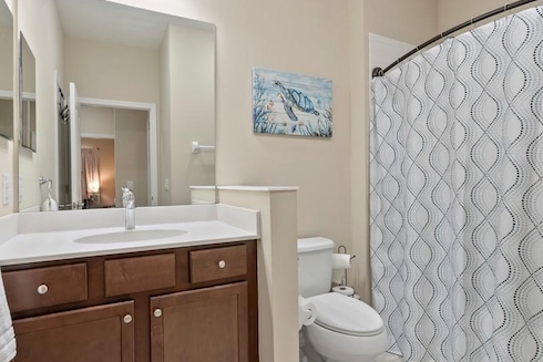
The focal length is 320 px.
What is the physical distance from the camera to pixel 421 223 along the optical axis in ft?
6.23

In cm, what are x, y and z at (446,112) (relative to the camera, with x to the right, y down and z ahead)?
(95, -37, 176)

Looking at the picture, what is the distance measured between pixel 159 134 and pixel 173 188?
12.1 inches

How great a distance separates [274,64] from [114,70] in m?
0.93

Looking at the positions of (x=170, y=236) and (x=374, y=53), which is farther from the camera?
(x=374, y=53)

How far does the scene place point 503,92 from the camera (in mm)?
1499

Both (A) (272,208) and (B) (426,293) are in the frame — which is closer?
(A) (272,208)

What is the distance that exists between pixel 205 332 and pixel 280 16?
187 cm

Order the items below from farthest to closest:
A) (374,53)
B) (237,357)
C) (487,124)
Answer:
(374,53) > (487,124) > (237,357)

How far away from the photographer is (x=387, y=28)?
7.48 feet

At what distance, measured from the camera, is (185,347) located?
4.04 feet

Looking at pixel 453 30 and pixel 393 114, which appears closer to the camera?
pixel 453 30

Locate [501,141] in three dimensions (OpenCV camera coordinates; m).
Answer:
(1.07, -0.19, 1.51)

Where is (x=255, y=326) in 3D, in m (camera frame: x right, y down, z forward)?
(-0.07, 0.63, 1.38)

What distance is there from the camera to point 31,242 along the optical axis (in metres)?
1.21

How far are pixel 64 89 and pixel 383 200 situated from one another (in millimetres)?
1936

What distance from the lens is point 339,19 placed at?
227 centimetres

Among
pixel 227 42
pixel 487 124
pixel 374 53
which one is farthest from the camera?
pixel 374 53

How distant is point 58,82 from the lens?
1513 mm

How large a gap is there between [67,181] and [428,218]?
1.95m

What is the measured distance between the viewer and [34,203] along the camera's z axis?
144cm

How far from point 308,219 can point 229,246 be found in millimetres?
908

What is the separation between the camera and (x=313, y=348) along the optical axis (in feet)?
5.96
